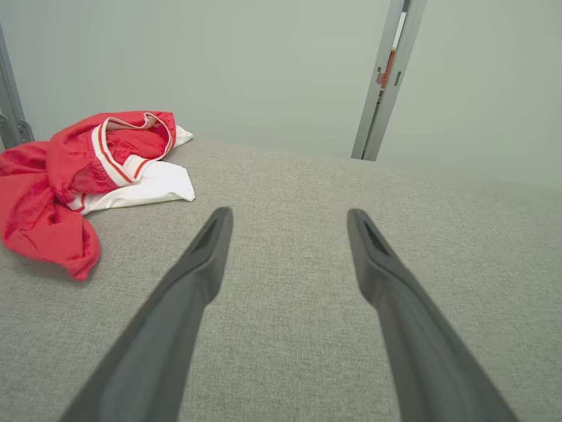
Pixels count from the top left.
**For this image, is the camera closer to the surface at (277, 251) or not, when compared with the surface at (136, 90)? Write 1 for yes and 0 for no.**
1

**So is the surface at (100, 139) further from the camera than 20 centimeters, would you say? Write 1 for yes and 0 for no.**
1

**Which of the two, the surface at (218, 268) or the surface at (43, 367), is further from the camera?**
The surface at (43, 367)

**If you stretched a string from the surface at (136, 90) straight to the surface at (263, 213), how long would it be? A rough figure will do.**
67 centimeters

**What is the depth value of the surface at (4, 32)? A rough figure will do.**
69 centimeters

**How far apart, point to point, are the surface at (218, 268) and the surface at (43, 367)? A rough figure will do.**
18 centimeters

**distance from camera to the surface at (263, 213)? A rough figure will do.**
32 centimeters

